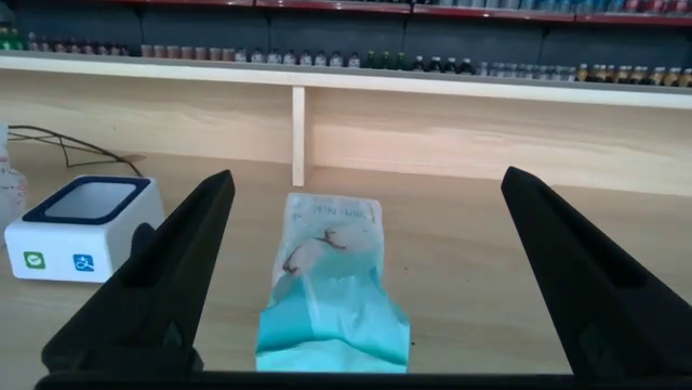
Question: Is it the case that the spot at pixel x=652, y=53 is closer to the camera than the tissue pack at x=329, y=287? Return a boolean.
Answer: false

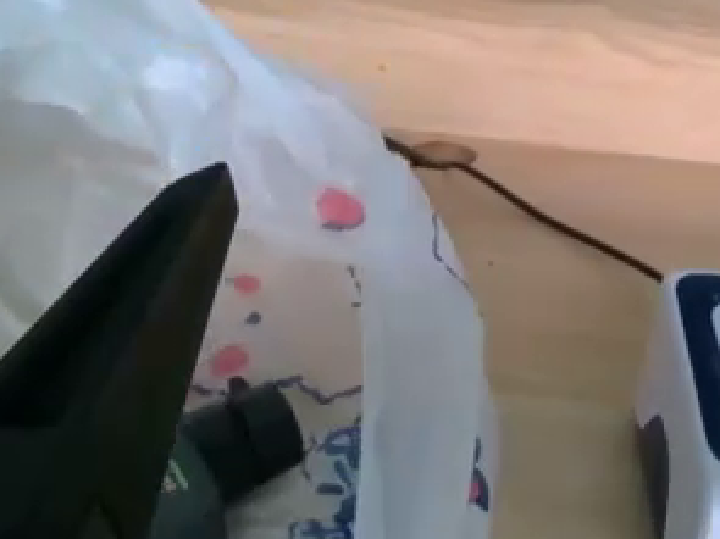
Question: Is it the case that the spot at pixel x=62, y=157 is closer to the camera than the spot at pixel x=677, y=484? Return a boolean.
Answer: false

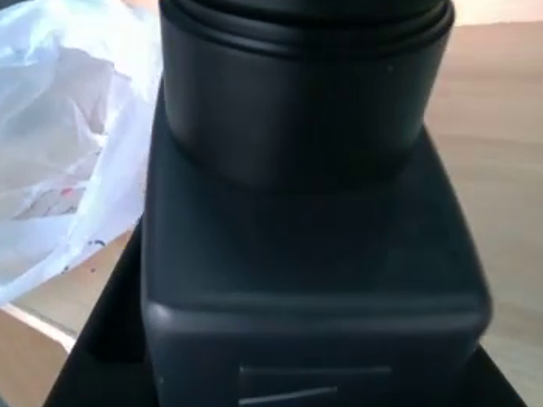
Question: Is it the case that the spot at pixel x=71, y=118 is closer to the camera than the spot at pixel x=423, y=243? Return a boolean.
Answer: false

